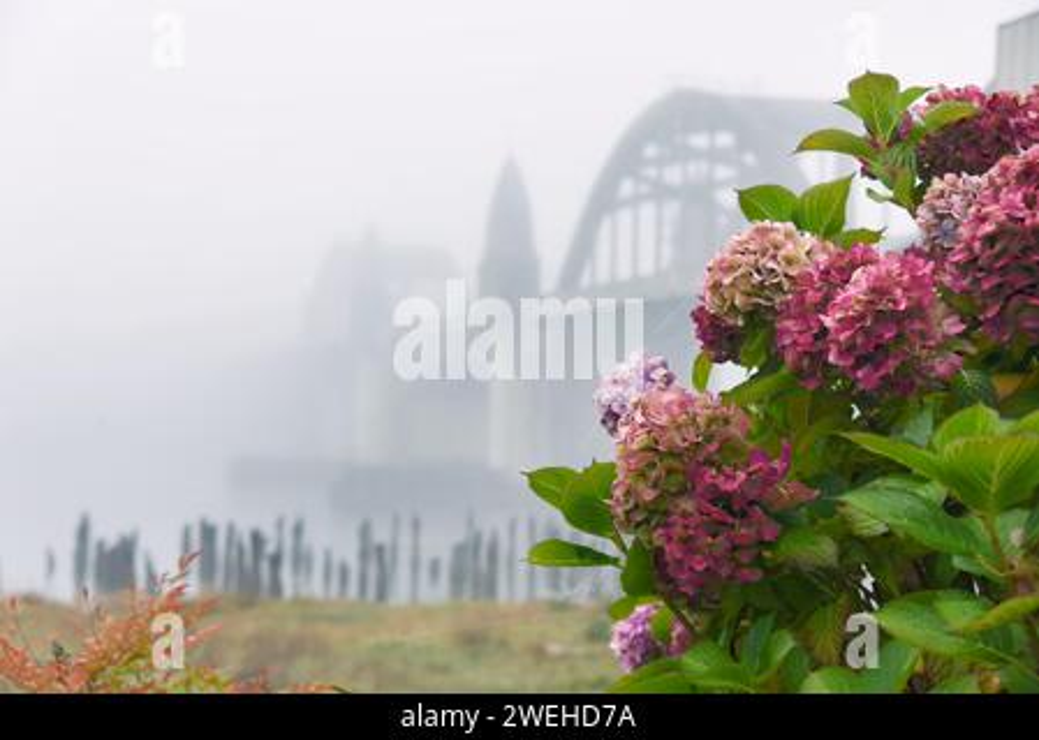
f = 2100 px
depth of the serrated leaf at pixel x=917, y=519 187 cm.
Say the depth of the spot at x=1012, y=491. About 184 cm.
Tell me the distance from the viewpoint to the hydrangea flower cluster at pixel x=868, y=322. Approximately 200 cm.
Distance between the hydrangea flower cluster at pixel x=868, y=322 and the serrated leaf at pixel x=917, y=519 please About 22 cm, straight-line.
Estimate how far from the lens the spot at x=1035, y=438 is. The camera is 181 cm from the spot at x=1035, y=438.
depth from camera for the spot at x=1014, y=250 Roughly 201 cm.
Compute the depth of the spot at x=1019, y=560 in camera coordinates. It's roughly 187 cm from the lens.
